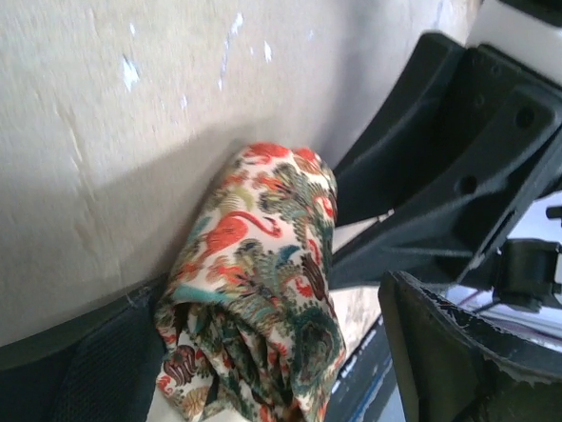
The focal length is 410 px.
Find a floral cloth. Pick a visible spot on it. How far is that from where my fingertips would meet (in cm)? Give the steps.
Where the fingertips would meet: at (285, 282), depth: about 14.8 cm
Floral cloth: at (263, 266), depth: about 12.7 cm
Ahead = object depth - fingertip depth = 12.7 - 14.8 = -2.1 cm
Right of the fingertips: about -0.6 cm
Down from the fingertips: about -0.8 cm
Straight-line distance = sqrt(ahead^2 + right^2 + down^2) = sqrt((-2.1)^2 + (-0.6)^2 + (-0.8)^2) = 2.3 cm
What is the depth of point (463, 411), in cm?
8.6
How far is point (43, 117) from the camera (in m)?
0.104
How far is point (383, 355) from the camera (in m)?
0.402
